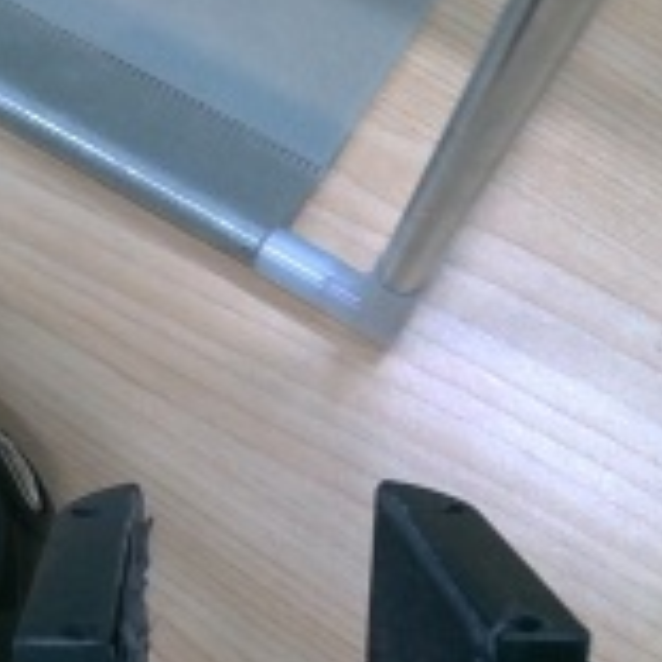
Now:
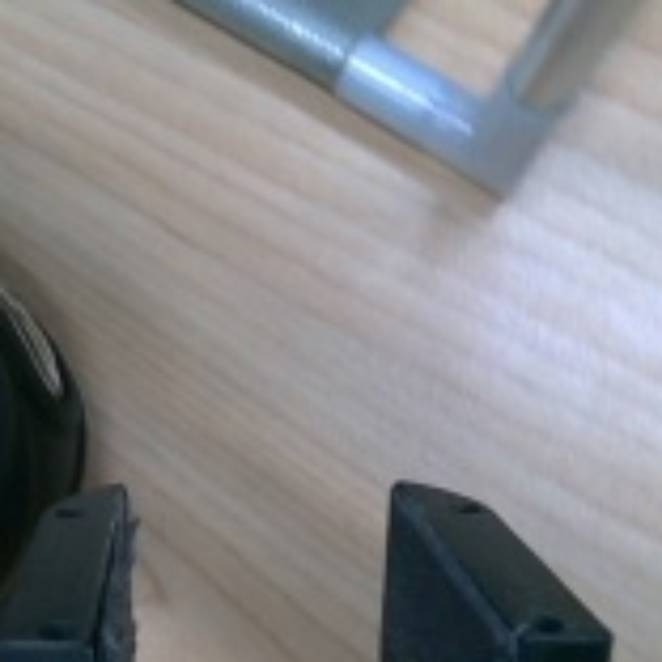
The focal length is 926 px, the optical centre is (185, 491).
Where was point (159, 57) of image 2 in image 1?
[115, 240]
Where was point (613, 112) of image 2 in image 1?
[467, 281]
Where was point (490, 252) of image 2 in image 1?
[379, 391]
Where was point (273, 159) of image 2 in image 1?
[206, 319]
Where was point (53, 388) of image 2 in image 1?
[33, 504]
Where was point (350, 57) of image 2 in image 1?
[264, 244]
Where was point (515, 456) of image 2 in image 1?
hidden
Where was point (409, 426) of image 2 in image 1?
[318, 529]
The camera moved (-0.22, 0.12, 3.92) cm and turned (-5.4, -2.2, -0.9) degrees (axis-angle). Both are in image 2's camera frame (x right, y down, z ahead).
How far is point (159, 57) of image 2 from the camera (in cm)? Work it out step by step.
Same point in image 1: (115, 240)
Lens distortion: small
With the camera's turn undone = (115, 240) rotated by (5.4, 2.2, 0.9) degrees = (154, 143)
Parallax in y = 143 - 57 = 86 px
Pixels from centre = 143 - 491 = -348 px
Depth = (focal length * move down - pixels from centre * move ahead) / parallax = (926 * 0.12 - (-348) * 3.92) / 86 = (111.12 - (-1364.16)) / 86 = 1475.28 / 86 = 17.2 cm
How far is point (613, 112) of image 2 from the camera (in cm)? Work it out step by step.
Same point in image 1: (467, 281)
Lens distortion: small
With the camera's turn undone = (467, 281) rotated by (5.4, 2.2, 0.9) degrees = (519, 189)
Parallax in x = 519 - 613 = -94 px
Pixels from centre = 519 - 185 = 334 px
Depth = (focal length * move right - pixels from centre * move ahead) / parallax = (926 * (-0.22) - 334 * 3.92) / (-94) = (-203.72 - 1309.28) / (-94) = -1513 / (-94) = 16.1 cm
